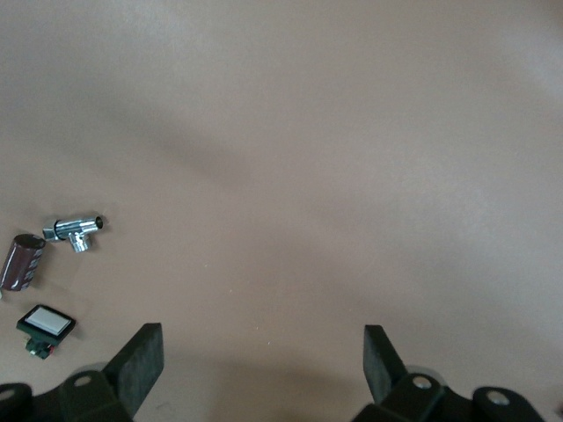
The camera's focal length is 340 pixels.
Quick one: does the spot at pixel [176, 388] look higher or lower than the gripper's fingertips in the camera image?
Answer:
lower
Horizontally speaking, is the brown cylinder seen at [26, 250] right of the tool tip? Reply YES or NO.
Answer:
NO
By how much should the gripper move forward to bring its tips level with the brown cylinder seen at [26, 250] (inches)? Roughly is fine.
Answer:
8 in
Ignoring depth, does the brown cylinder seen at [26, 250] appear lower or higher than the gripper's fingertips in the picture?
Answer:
higher
